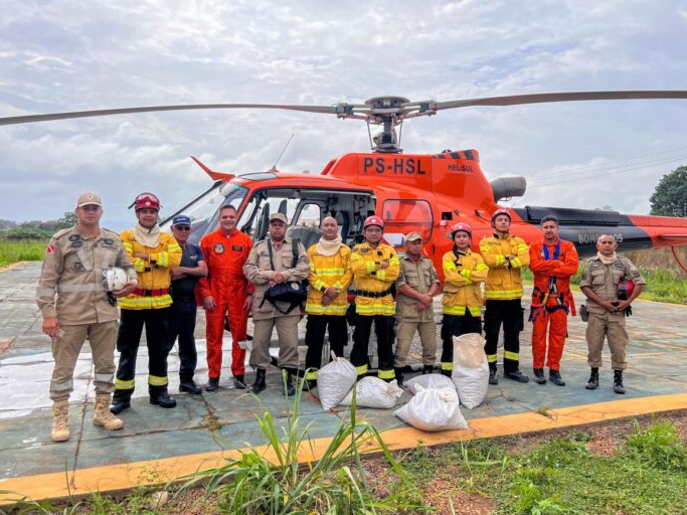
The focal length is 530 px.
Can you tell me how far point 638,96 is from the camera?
6.22 metres

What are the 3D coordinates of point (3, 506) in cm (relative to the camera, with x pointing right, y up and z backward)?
(-186, -136, -294)

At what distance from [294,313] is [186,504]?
2.41 meters

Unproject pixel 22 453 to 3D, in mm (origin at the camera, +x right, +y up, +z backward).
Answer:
(-2224, -1356, -3728)

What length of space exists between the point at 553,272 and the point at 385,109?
3.33 m

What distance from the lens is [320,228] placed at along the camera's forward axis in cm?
718

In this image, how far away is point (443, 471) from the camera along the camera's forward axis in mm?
3489

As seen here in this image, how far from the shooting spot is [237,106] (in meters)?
6.77

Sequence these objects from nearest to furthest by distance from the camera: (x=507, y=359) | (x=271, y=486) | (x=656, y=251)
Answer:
(x=271, y=486), (x=507, y=359), (x=656, y=251)

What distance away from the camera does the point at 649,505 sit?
3.05 meters

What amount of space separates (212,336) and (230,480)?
2.28 m

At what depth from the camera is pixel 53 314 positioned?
13.0 feet

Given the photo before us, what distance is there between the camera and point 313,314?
5181 millimetres

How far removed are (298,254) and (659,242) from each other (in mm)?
7300

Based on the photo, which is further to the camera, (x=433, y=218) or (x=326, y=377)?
(x=433, y=218)

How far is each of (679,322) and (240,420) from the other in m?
9.10

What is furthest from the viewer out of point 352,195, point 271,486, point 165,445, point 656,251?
point 656,251

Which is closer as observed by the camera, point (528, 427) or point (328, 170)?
point (528, 427)

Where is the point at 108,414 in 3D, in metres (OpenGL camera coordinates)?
(-1.86, -1.25, -4.25)

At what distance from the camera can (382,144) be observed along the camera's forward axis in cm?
778

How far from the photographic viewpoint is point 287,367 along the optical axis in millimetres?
5282

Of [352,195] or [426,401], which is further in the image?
[352,195]

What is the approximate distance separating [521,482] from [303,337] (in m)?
5.46
